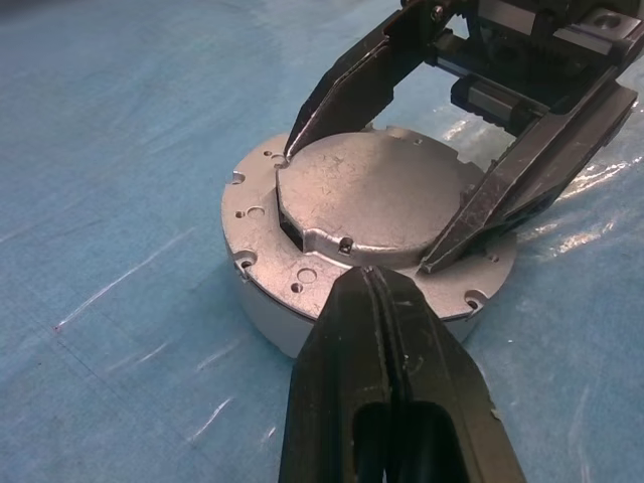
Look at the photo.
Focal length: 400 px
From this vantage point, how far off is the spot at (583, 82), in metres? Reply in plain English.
Relative to the camera, the spot at (583, 82) sits at a depth of 0.127 metres.
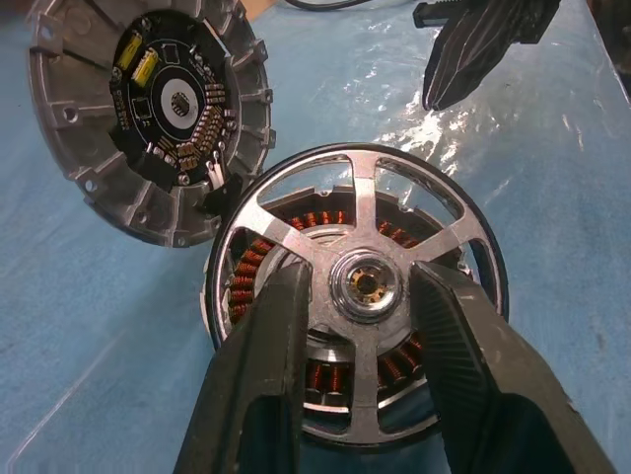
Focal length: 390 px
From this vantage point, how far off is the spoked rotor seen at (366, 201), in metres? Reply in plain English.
Relative to the camera, the spoked rotor seen at (366, 201) sits at a depth of 0.106 metres.
